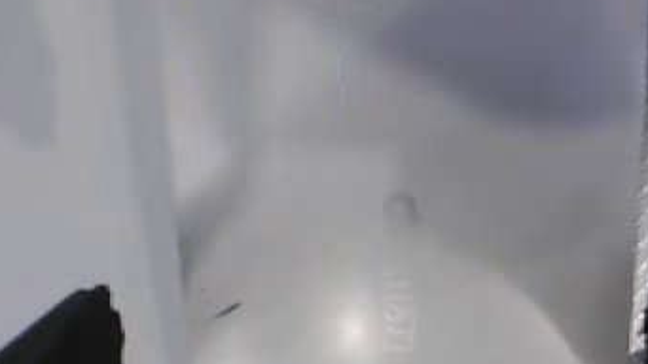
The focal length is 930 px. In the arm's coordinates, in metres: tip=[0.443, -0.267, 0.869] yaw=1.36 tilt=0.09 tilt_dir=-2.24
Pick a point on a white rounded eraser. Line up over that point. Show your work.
White rounded eraser: at (402, 163)
Spot straight below the gripper: (381, 312)
Offset right in the image ≈ 0.002 m
Offset up in the image ≈ 0.022 m
Image right, in the arm's axes = (cos(yaw), sin(yaw)) = (cos(1.36), sin(1.36)) = (0.209, 0.978)
Image up, in the arm's axes = (-sin(yaw), cos(yaw)) = (-0.978, 0.209)
Move = offset right × image right + offset up × image up = 0.002 × (0.209, 0.978) + 0.022 × (-0.978, 0.209) = (-0.021, 0.007) m
New position = tip + move = (0.443, -0.267) + (-0.021, 0.007) = (0.422, -0.260) m
Length of the move = √((-0.021)² + 0.007²) = 0.022 m
Already lined up (within 0.02 m)? 0.022 ≥ 0.02, so no
